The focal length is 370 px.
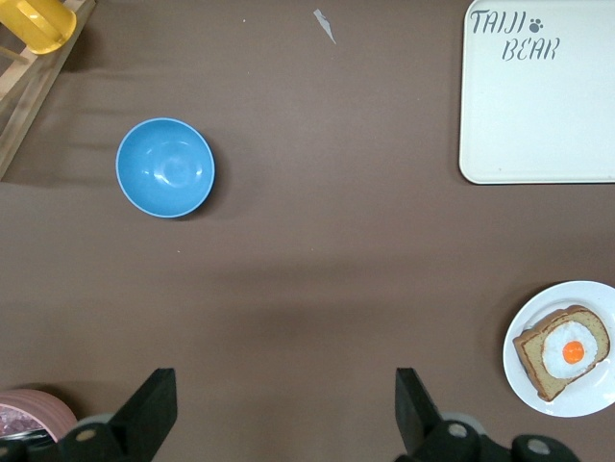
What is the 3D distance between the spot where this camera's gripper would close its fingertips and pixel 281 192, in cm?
41.8

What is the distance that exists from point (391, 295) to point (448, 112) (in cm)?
28.8

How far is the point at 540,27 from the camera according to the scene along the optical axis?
53.3 cm

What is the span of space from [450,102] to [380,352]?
1.305ft

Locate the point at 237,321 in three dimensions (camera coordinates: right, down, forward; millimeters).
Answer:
(-115, 136, 586)

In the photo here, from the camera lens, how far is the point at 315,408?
605mm

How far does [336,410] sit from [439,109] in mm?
498

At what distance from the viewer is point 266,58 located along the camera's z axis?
1.758 ft

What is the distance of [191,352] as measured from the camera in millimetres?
592

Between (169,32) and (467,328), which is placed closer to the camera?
(169,32)

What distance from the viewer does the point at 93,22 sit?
1.730 ft

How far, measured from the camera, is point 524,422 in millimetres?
612

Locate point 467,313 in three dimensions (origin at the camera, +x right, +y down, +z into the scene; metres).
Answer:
(0.249, 0.123, 0.588)

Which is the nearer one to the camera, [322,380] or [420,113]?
[420,113]

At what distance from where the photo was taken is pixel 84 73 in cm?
53.6

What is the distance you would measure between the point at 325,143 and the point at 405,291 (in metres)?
0.258

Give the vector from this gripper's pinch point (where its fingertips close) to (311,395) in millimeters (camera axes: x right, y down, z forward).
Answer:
(12, 197, 438)

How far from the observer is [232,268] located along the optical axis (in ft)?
1.887

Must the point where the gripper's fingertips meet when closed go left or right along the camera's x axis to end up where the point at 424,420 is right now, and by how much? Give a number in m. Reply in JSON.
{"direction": "right", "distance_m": 0.045}

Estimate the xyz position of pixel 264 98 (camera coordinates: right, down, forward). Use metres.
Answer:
(-0.067, -0.200, 0.543)

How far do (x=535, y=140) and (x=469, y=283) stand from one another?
23.7cm

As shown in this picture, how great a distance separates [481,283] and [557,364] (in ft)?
0.523

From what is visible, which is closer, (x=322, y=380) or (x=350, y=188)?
(x=350, y=188)

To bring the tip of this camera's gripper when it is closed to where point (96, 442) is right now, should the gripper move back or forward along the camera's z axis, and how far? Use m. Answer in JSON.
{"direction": "back", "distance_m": 0.064}

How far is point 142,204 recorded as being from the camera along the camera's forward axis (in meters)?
0.513
